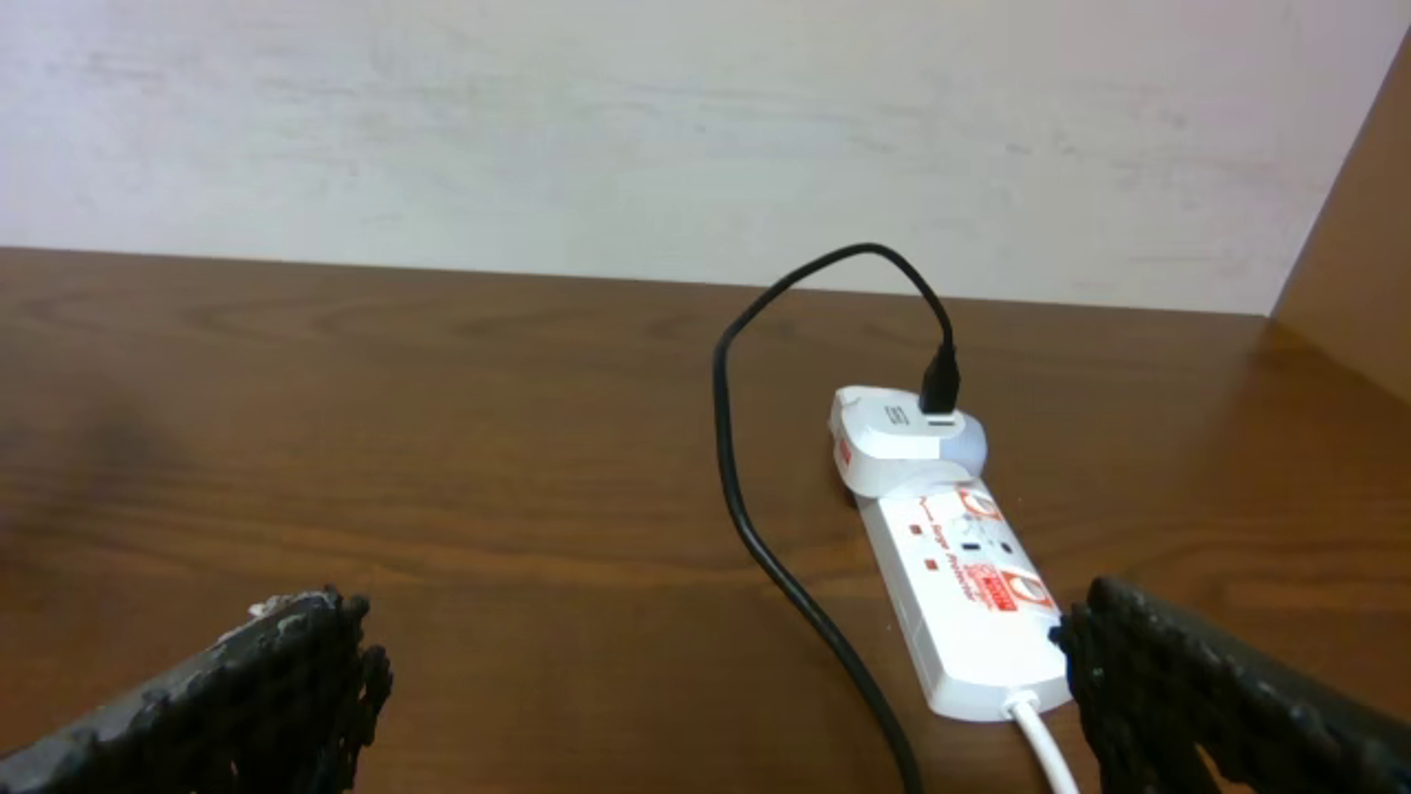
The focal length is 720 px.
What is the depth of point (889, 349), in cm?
53.5
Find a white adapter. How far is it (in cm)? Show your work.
Pixel: (973, 598)
Edges: (891, 391), (1016, 714)
Apparent span = sqrt((1016 - 891)^2 + (714 - 391)^2) = 346 px
Physical span: about 15.4 cm
Distance from the camera = focal length * physical span / apparent span = 720 * 15.4 / 346 = 32.0 cm
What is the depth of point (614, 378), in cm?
47.6
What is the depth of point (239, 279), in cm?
57.0
